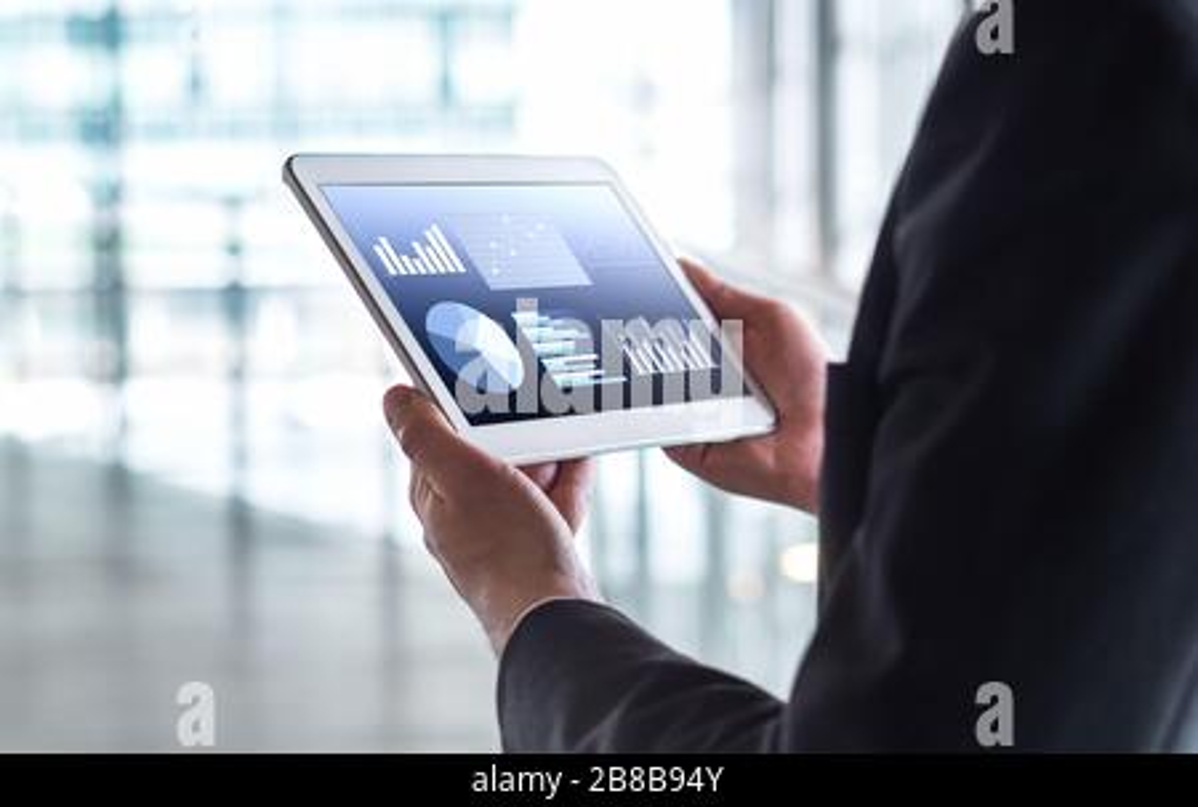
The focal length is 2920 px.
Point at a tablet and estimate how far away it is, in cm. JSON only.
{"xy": [528, 299], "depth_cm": 142.8}
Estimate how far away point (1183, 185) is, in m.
1.120
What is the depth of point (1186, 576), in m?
1.143
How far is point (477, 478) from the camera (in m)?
1.349
